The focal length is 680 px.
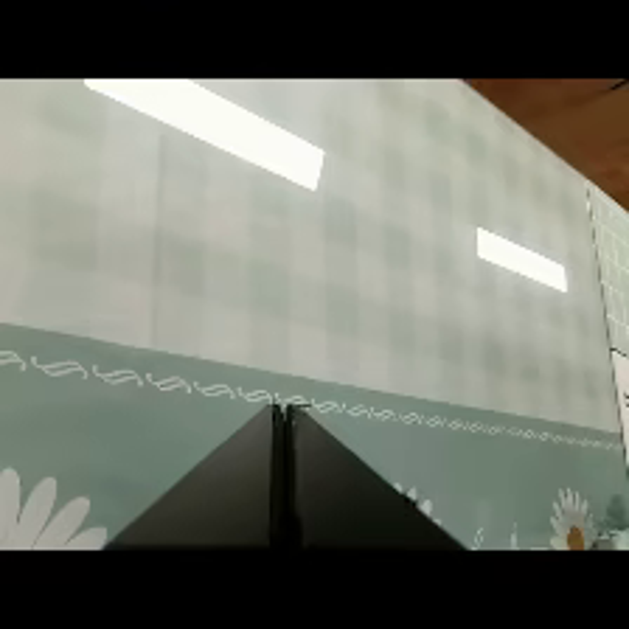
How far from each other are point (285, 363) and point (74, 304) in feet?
0.526

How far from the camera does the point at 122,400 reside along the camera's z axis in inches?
14.91

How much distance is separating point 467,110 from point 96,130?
47.9 cm

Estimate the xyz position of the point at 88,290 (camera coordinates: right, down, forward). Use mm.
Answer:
(-115, -19, 378)

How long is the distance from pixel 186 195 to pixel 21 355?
15.6 cm

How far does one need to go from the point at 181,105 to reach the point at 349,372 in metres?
0.230

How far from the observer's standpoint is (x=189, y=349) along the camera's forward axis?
1.375 ft

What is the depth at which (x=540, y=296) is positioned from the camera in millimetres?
792

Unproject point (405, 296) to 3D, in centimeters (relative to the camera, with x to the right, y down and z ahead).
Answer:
(9.9, -2.6, 59.7)

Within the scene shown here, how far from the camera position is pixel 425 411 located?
58.4 centimetres

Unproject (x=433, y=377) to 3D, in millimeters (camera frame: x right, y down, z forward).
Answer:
(126, 47, 603)

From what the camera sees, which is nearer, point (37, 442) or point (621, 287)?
point (37, 442)

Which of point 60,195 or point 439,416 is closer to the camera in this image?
point 60,195

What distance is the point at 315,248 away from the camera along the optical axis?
523 millimetres

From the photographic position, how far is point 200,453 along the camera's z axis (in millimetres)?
409

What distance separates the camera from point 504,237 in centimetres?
75.2

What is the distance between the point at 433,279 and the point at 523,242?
0.212m

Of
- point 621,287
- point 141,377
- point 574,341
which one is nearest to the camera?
point 141,377

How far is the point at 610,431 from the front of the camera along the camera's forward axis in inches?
33.82

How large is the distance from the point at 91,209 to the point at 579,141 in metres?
0.745

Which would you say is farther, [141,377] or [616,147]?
[616,147]

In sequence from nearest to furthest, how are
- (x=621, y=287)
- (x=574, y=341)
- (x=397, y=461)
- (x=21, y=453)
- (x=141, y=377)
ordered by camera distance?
(x=21, y=453) < (x=141, y=377) < (x=397, y=461) < (x=574, y=341) < (x=621, y=287)

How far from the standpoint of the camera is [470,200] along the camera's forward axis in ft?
2.340
